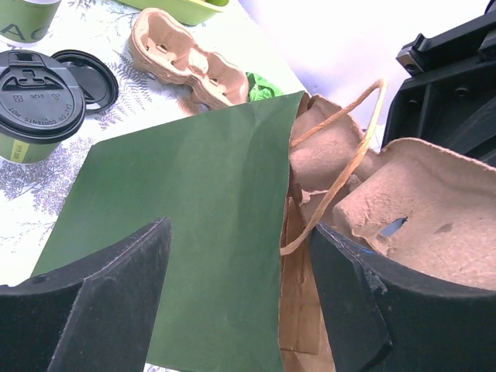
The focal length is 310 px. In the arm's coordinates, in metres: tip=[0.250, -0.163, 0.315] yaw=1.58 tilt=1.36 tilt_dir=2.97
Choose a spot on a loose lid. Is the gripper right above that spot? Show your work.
Loose lid: pixel (93, 76)
Where the gripper would land: (83, 281)
Gap right in the image ≈ -0.046 m (measured in the arm's xy plane; from this camera angle, the point appears right of the landing spot)
Gap up in the image ≈ 0.279 m
Image right, in the arm's axes = (cos(yaw), sin(yaw)) = (cos(1.58), sin(1.58)) = (-0.009, 1.000)
Image up, in the arm's axes = (-sin(yaw), cos(yaw)) = (-1.000, -0.009)
Move = gap right × image right + gap up × image up = -0.046 × (-0.009, 1.000) + 0.279 × (-1.000, -0.009) = (-0.279, -0.049) m
Target = tip + move = (0.250, -0.163) + (-0.279, -0.049) = (-0.029, -0.212) m
Length of the move = √((-0.279)² + (-0.049)²) = 0.283 m
Lined up (within 0.02 m)? 0.283 ≥ 0.02, so no
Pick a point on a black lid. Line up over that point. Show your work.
Black lid: pixel (35, 93)
Where the gripper would land: (83, 281)
Gap right in the image ≈ -0.101 m
Gap up in the image ≈ 0.148 m
Image right, in the arm's axes = (cos(yaw), sin(yaw)) = (cos(1.58), sin(1.58)) = (-0.009, 1.000)
Image up, in the arm's axes = (-sin(yaw), cos(yaw)) = (-1.000, -0.009)
Move = gap right × image right + gap up × image up = -0.101 × (-0.009, 1.000) + 0.148 × (-1.000, -0.009) = (-0.147, -0.102) m
Target = tip + move = (0.250, -0.163) + (-0.147, -0.102) = (0.103, -0.265) m
Length of the move = √((-0.147)² + (-0.102)²) = 0.179 m
Lined up already (within 0.02 m)? 0.179 ≥ 0.02, so no
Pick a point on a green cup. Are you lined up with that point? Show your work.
Green cup: pixel (19, 143)
Where the gripper would land: (83, 281)
Gap right in the image ≈ -0.100 m
Gap up in the image ≈ 0.109 m
Image right, in the arm's axes = (cos(yaw), sin(yaw)) = (cos(1.58), sin(1.58)) = (-0.009, 1.000)
Image up, in the arm's axes = (-sin(yaw), cos(yaw)) = (-1.000, -0.009)
Move = gap right × image right + gap up × image up = -0.100 × (-0.009, 1.000) + 0.109 × (-1.000, -0.009) = (-0.108, -0.101) m
Target = tip + move = (0.250, -0.163) + (-0.108, -0.101) = (0.142, -0.264) m
Length of the move = √((-0.108)² + (-0.101)²) = 0.148 m
Lined up (within 0.02 m)? 0.148 ≥ 0.02, so no
